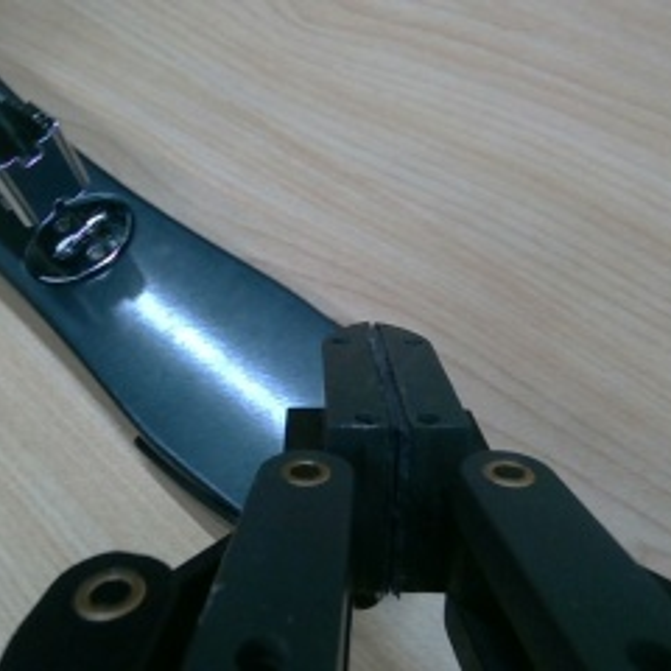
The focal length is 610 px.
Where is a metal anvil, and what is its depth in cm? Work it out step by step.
Position in the image: (76, 233)
Opposite edges: (39, 280), (120, 199)
Size in pixels = sqrt((120 - 39)^2 + (280 - 199)^2) = 115 px
True size: about 3.0 cm
Depth = focal length * true size / size in pixels = 610 * 3.0 / 115 = 15.9 cm
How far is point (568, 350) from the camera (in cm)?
15.1
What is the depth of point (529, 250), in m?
0.166
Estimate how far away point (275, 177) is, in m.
0.183
